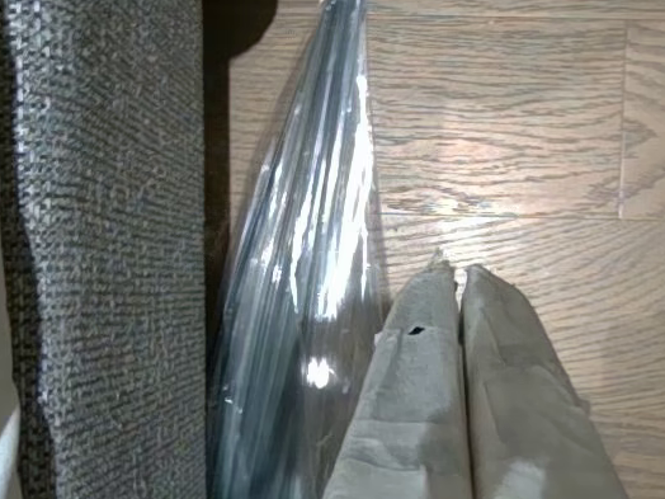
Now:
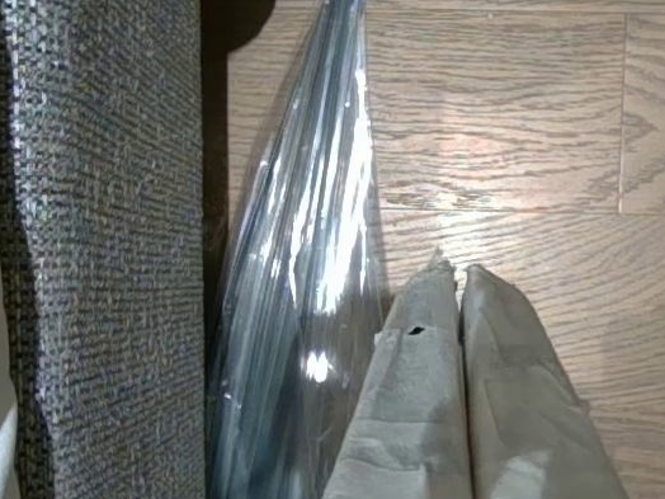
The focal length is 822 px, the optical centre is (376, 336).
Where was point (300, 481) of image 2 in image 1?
[300, 486]
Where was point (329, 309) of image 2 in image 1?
[330, 314]
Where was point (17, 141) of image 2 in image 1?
[20, 145]
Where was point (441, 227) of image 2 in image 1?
[441, 233]
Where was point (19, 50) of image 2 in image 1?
[23, 55]
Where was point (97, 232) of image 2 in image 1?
[99, 236]
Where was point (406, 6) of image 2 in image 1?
[407, 13]
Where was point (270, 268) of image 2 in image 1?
[272, 273]
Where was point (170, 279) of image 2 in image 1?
[172, 284]
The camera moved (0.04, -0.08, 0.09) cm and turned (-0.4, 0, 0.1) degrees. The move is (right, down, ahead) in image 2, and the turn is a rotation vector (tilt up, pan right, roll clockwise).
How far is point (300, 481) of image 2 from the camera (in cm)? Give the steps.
Same point in image 1: (300, 486)
Lens distortion: small
With the camera's turn undone = (300, 486) rotated by (0.4, 0, -0.1) degrees = (300, 480)
Disparity in y = 480 − 481 = -1 px, too small to triangulate
Depth ≈ 50.4 cm
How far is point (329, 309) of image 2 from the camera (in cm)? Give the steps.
Same point in image 1: (330, 314)
Lens distortion: small
With the camera's turn undone = (330, 314) rotated by (0.4, 0, -0.1) degrees = (330, 308)
Disparity in x = 330 − 329 = 1 px, too small to triangulate
Depth ≈ 50.4 cm
